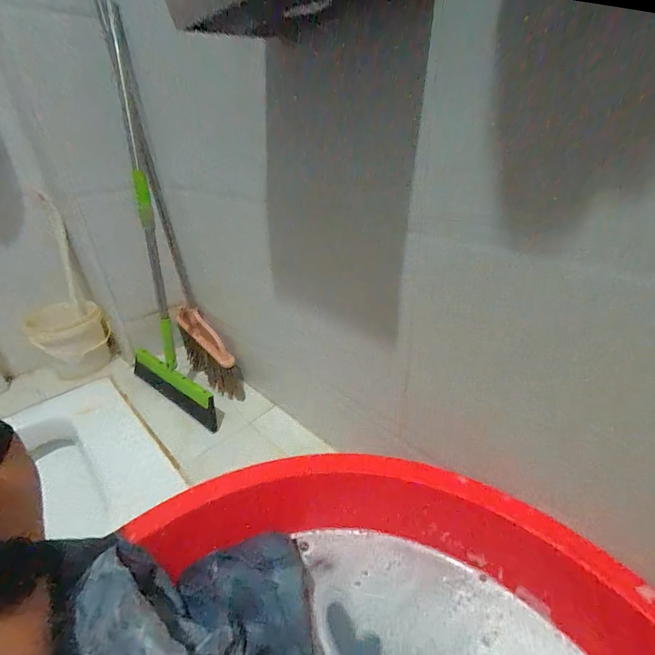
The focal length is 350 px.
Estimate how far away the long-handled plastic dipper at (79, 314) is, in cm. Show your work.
Endpoints: (37, 192), (104, 345)
True size ≈ 41.2 cm
Size in pixels = √((104 − 37)² + (345 − 192)²) = 167 px
Depth = focal length × true size ÷ size in pixels = 350 × 41.2 ÷ 167 = 86.3 cm
